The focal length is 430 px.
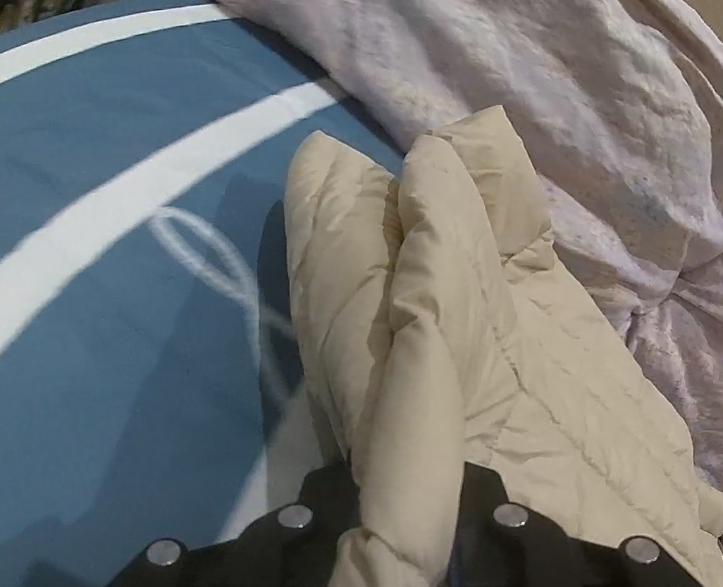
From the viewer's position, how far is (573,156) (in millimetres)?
345

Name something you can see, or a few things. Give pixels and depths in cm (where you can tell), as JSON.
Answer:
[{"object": "crumpled pink sheet", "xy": [511, 44], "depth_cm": 31.9}, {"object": "cream puffer jacket", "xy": [476, 376]}, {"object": "blue bedspread", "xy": [17, 262]}]

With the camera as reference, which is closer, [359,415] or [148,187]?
[359,415]

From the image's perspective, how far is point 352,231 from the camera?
0.15 meters

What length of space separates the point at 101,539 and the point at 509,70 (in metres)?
0.41

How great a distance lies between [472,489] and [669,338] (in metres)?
0.48

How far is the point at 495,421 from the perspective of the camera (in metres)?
0.16

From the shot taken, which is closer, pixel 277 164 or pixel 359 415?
pixel 359 415

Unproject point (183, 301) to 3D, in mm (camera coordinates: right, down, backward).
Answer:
(-74, 2, -171)

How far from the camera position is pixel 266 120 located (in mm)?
271

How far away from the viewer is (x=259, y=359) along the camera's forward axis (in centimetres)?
18.0

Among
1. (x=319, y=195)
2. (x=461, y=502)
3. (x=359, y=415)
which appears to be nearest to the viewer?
(x=461, y=502)

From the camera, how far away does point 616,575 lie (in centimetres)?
5.6

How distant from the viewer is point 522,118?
33.9cm

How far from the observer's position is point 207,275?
0.19 metres

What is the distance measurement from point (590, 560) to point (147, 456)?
136 mm

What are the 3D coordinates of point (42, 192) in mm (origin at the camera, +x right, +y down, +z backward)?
(-140, -47, -149)

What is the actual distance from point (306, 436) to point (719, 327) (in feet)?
1.67
